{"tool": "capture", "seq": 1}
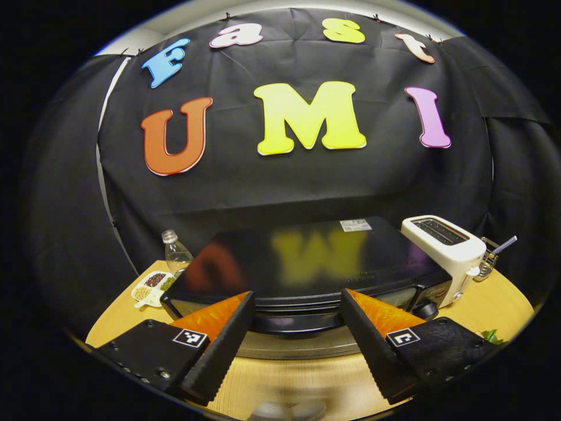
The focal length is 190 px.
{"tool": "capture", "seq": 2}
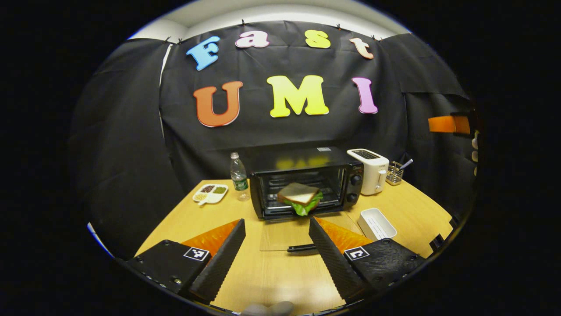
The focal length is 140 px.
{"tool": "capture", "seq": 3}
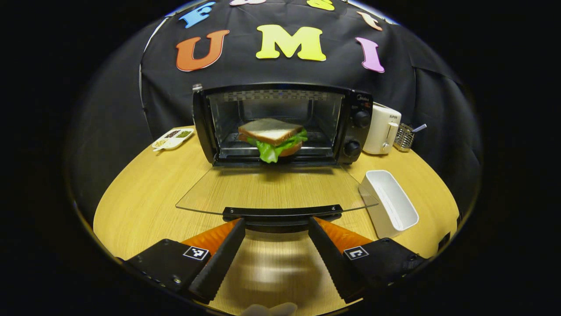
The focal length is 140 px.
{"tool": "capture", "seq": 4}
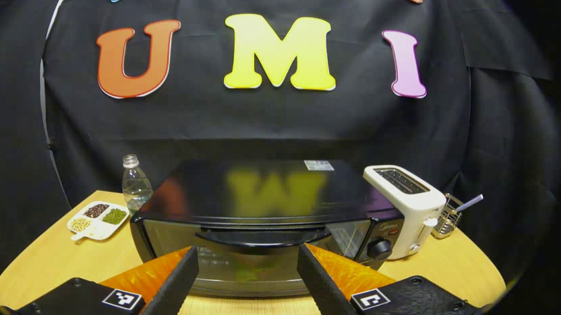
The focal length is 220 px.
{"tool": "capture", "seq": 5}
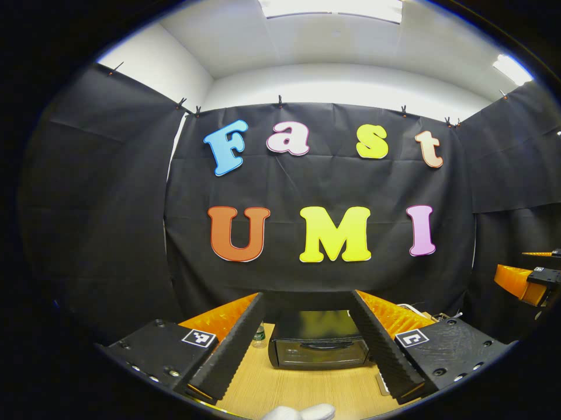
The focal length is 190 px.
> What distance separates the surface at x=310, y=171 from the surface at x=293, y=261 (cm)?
47.7 cm
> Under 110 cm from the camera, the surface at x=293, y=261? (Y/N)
Y
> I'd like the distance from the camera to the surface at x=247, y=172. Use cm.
88.1 cm
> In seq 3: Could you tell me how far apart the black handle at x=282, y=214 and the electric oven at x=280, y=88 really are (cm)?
19.9 cm
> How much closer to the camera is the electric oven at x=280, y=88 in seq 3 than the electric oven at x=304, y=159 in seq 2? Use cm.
22.3 cm
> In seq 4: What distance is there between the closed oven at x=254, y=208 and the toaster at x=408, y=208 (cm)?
25.1 cm
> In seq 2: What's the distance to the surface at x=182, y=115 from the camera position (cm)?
65.6 cm
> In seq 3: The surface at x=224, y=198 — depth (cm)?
22.5 cm
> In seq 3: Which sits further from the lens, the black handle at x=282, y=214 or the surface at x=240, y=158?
the surface at x=240, y=158
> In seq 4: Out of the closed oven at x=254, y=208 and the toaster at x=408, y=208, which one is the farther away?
the toaster
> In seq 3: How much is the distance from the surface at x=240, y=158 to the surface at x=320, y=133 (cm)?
19.3 cm
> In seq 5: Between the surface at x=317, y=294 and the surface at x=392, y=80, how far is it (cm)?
175.4 cm
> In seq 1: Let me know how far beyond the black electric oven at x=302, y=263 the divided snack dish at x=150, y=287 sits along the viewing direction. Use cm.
17.1 cm
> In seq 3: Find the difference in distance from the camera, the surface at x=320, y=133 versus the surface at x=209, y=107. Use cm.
10.6 cm
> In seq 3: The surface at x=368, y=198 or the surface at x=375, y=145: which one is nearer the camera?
the surface at x=368, y=198
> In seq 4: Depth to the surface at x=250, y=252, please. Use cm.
18.1 cm
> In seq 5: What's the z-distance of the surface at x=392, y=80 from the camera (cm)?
92.4 cm
